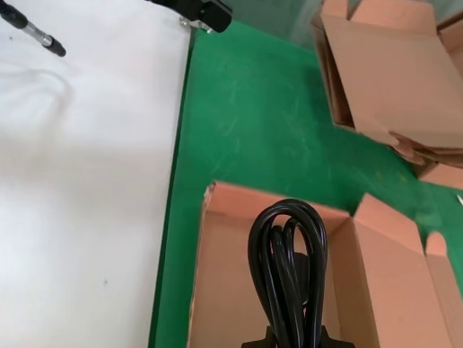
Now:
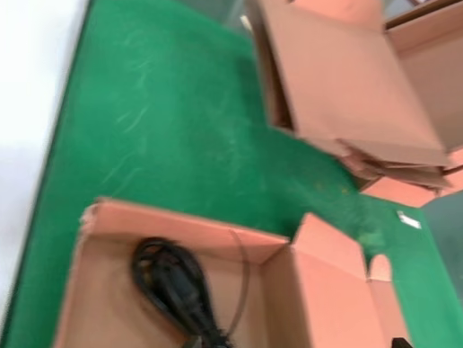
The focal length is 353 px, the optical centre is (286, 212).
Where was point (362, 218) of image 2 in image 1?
[420, 201]
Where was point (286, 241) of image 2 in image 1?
[348, 215]
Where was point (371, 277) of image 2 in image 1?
[427, 251]
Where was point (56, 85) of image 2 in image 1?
[174, 106]
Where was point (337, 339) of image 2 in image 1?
[392, 293]
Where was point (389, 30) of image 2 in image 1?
[441, 31]
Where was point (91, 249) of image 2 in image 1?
[207, 219]
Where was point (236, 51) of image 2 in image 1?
[304, 64]
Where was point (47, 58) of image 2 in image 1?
[167, 87]
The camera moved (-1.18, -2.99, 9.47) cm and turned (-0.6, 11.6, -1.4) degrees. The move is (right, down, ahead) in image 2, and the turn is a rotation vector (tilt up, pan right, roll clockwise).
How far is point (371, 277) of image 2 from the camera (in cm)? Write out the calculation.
In image 1: (427, 251)
Lens distortion: small
With the camera's turn undone = (427, 251) rotated by (0.6, -11.6, 1.4) degrees = (348, 248)
Disparity in y = 248 - 277 = -29 px
Pixels from centre = 248 - 212 = 36 px
Depth = (focal length * move down - pixels from centre * move ahead) / disparity = (353 * (-2.99) - 36 * 9.47) / (-29) = (-1055.47 - 340.92) / (-29) = -1396.39 / (-29) = 48.2 cm
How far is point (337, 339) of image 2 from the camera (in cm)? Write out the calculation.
In image 1: (392, 293)
Lens distortion: small
With the camera's turn undone = (392, 293) rotated by (0.6, -11.6, 1.4) degrees = (316, 288)
Disparity in y = 288 - 339 = -51 px
Pixels from centre = 288 - 212 = 76 px
Depth = (focal length * move down - pixels from centre * move ahead) / disparity = (353 * (-2.99) - 76 * 9.47) / (-51) = (-1055.47 - 719.72) / (-51) = -1775.19 / (-51) = 34.8 cm
